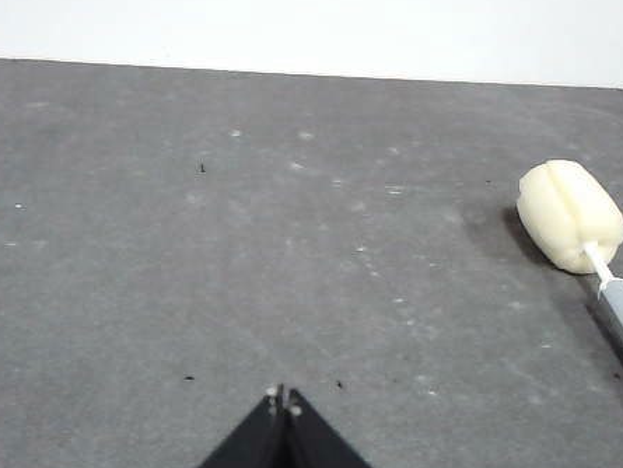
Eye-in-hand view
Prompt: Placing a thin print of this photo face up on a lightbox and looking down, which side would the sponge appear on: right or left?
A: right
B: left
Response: A

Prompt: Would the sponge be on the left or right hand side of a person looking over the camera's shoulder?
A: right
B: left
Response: A

